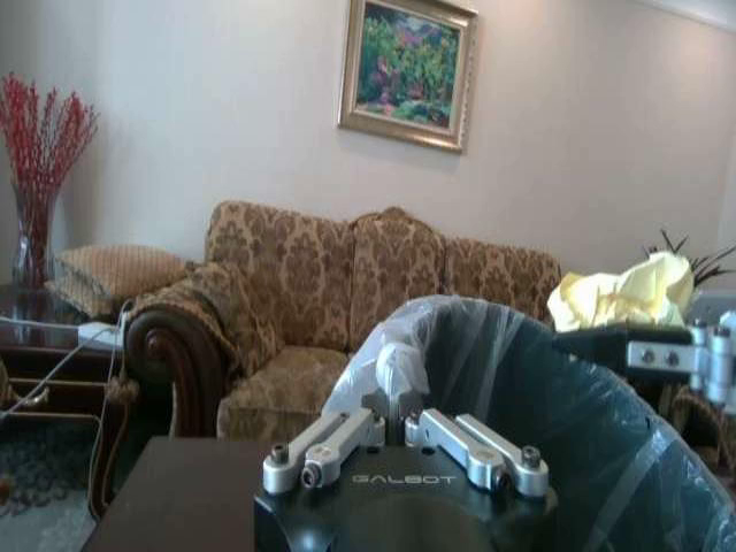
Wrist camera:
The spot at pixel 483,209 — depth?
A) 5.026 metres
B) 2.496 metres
B)

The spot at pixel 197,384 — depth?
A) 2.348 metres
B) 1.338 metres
B)

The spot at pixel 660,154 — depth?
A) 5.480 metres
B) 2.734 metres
B)

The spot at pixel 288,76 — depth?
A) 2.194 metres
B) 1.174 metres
A)

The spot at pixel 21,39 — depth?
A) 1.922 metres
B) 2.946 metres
A)

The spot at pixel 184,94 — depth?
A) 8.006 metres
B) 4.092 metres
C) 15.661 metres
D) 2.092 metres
D)

